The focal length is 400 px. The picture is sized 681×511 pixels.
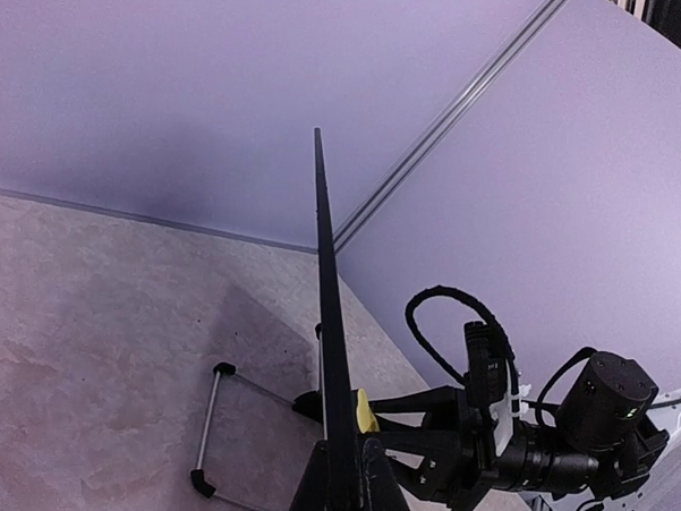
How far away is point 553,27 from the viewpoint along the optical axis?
2.407 feet

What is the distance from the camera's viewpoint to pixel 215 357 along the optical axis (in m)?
0.409

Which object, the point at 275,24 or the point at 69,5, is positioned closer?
the point at 69,5

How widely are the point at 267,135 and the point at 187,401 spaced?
39.7cm

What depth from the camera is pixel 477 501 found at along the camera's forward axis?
23.6 centimetres

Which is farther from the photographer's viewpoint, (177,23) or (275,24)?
(275,24)

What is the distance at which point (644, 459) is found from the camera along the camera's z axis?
0.763 ft

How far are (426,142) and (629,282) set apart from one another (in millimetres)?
528

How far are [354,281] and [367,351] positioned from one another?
0.936ft

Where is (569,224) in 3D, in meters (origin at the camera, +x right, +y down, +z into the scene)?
(0.452, -0.061, 0.702)

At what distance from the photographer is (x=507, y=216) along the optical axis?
77.4 centimetres

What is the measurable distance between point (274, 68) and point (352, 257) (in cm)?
54.5

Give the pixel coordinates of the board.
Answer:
(324, 303)

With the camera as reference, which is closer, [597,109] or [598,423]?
[598,423]

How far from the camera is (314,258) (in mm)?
838

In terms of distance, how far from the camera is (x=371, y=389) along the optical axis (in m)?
0.588

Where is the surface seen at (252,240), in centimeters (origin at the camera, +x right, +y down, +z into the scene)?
(-15.6, -2.6, 69.6)

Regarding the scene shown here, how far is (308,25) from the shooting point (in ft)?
1.527
